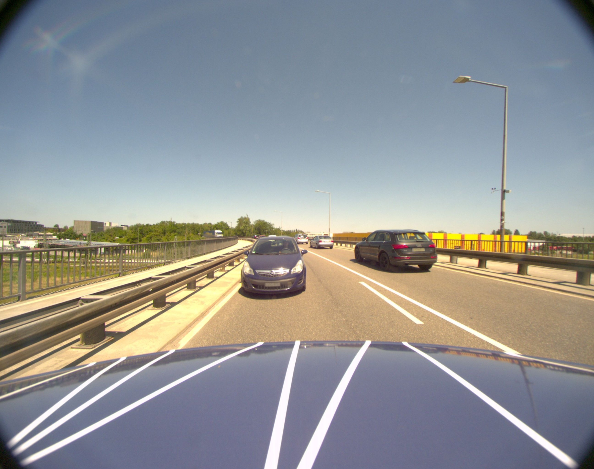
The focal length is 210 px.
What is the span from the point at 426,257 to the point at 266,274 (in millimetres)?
5376

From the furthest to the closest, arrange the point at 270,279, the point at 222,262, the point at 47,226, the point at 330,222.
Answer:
1. the point at 47,226
2. the point at 330,222
3. the point at 222,262
4. the point at 270,279

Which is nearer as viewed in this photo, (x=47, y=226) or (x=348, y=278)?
(x=348, y=278)

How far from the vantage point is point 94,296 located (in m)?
5.02

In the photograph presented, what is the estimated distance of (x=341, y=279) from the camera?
24.6 ft

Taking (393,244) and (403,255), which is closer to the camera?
(403,255)

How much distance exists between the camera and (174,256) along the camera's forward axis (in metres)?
9.55

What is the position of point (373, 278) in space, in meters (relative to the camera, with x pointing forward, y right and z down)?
(7.48, 2.72, 1.51)

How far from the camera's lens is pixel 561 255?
776cm

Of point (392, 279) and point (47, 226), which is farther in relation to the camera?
point (47, 226)

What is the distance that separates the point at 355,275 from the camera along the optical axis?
8.06 metres

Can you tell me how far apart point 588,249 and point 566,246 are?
520 mm

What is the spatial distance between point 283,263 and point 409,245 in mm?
4463

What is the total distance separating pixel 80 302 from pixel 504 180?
16110 mm

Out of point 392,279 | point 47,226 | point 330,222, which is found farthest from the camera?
point 47,226

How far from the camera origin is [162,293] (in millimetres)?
3600

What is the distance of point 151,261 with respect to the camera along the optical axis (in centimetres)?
792

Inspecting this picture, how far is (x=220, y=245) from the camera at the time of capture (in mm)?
17294

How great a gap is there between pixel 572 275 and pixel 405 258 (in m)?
3.72

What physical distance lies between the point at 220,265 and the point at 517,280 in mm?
9346

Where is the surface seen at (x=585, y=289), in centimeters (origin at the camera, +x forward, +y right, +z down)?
(516, 712, 131)

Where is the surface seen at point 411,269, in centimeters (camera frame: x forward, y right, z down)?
(680, 368, 105)

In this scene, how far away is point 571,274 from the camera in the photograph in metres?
5.25
